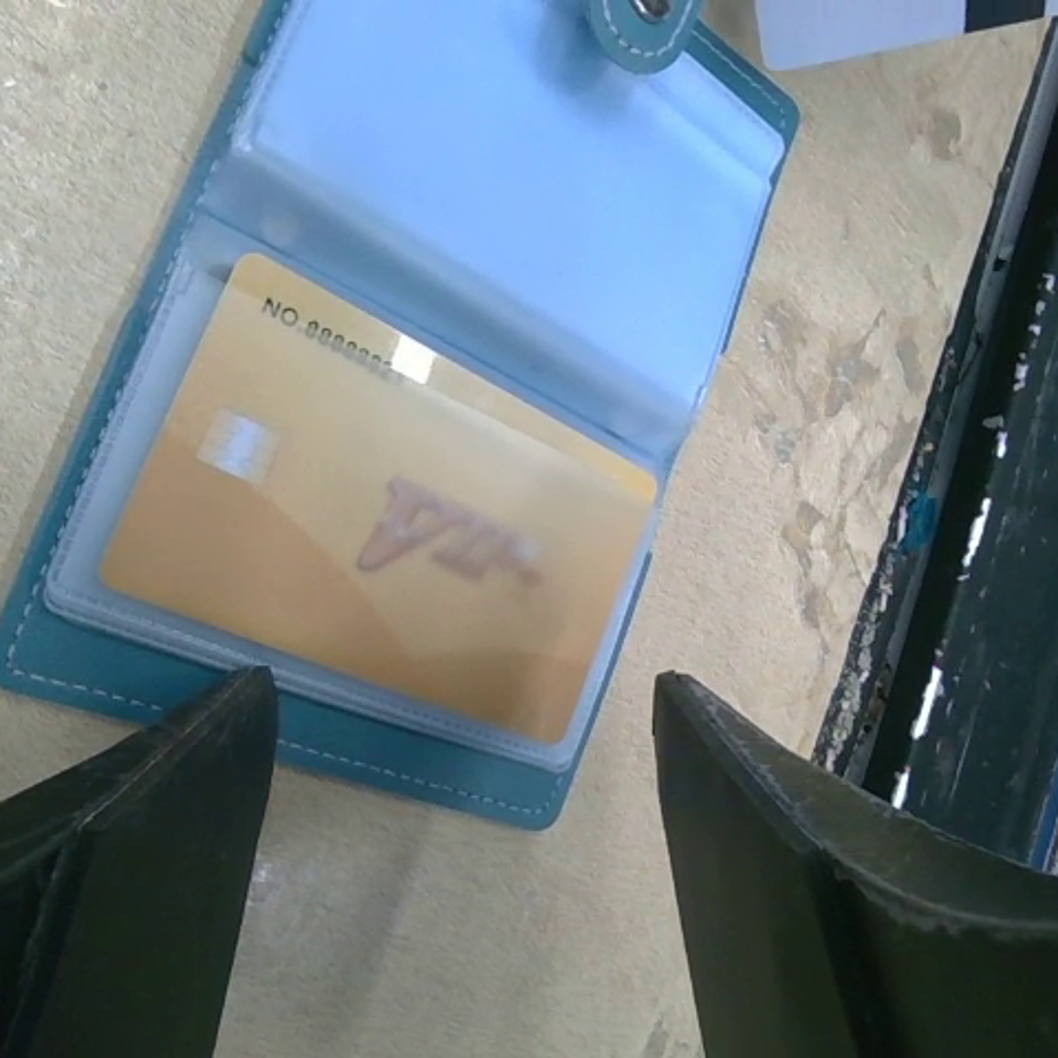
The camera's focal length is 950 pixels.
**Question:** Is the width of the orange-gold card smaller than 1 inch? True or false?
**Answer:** false

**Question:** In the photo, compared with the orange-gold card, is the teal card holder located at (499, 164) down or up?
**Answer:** up

